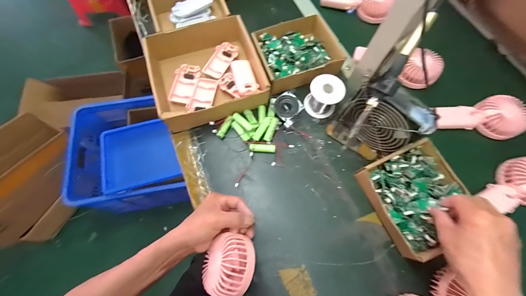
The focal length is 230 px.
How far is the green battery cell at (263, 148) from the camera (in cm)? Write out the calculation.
Endpoints: (248, 148), (275, 148)
True size ≈ 5.4 cm
Size in the image = 275 − 248 = 27 px
Distance = focal length × true size ÷ size in the image = 230 × 5.4 ÷ 27 = 46.0 cm
